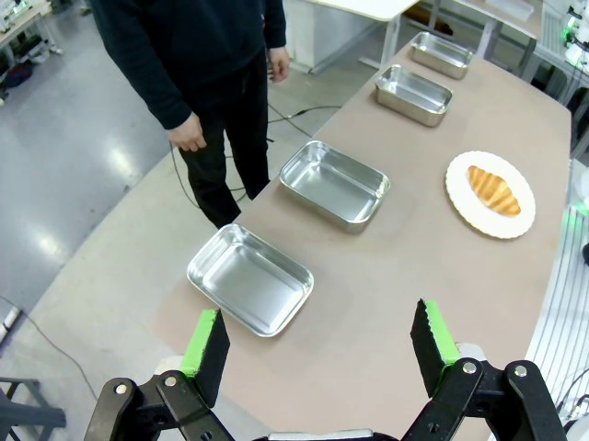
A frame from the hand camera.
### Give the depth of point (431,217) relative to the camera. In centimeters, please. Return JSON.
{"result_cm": 61.5}

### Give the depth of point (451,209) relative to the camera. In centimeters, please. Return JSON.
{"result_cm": 62.1}

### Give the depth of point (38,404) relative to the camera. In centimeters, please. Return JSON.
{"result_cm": 106.1}

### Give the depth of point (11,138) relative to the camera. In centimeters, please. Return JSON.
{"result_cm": 213.0}

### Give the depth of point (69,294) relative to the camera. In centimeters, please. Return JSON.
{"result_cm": 149.3}

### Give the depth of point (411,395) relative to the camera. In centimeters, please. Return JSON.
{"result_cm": 45.7}

